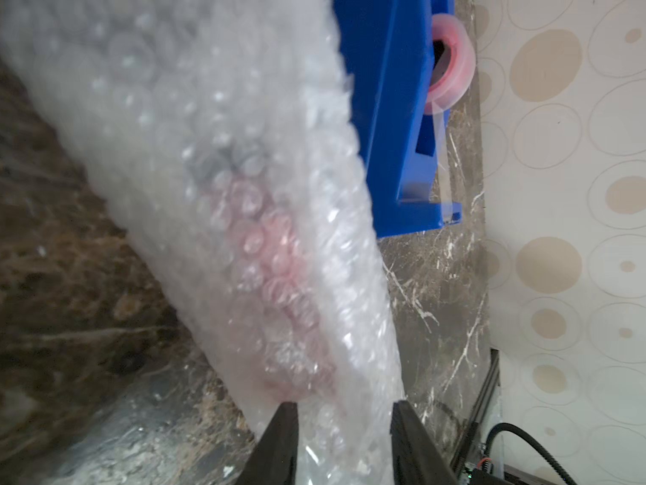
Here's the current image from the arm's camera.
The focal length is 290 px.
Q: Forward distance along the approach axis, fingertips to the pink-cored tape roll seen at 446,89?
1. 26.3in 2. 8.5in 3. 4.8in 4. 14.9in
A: 3.
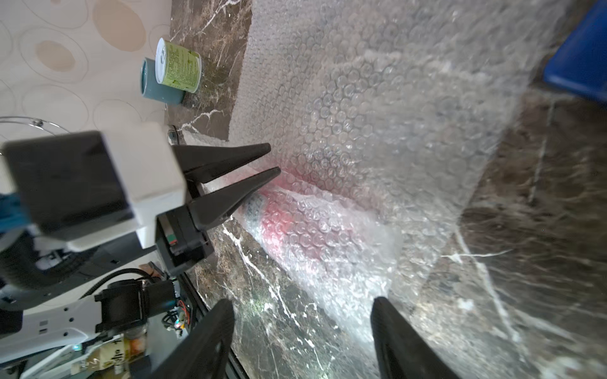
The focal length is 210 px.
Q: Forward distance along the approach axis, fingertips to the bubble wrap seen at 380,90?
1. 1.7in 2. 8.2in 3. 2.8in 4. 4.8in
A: 4.
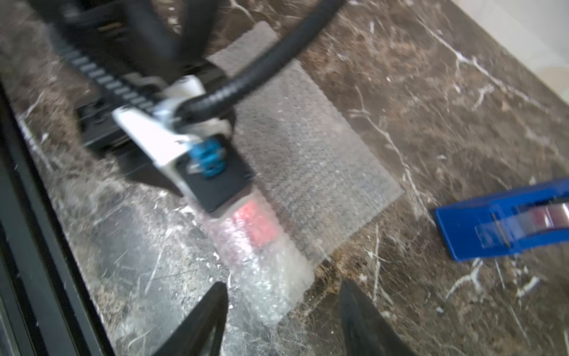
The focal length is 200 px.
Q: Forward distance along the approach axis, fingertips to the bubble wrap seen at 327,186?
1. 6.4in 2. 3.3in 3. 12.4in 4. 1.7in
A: 1.
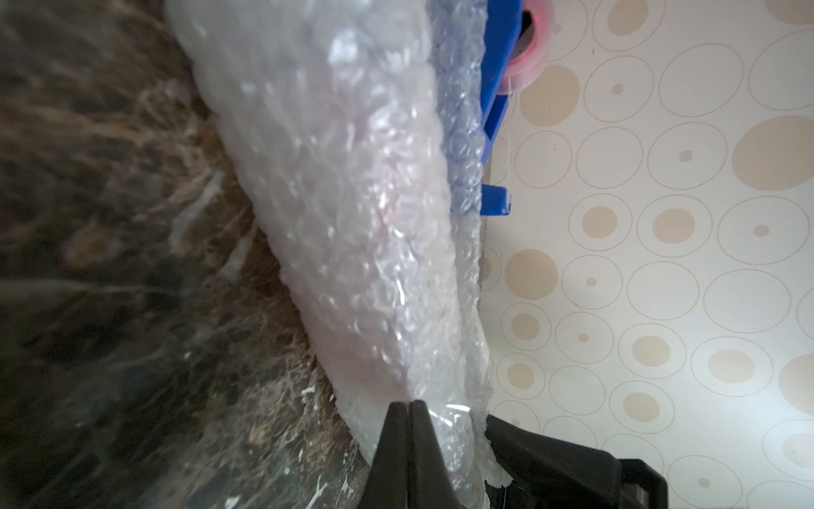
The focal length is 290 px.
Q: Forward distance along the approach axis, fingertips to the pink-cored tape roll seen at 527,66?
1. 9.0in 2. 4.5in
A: 2.
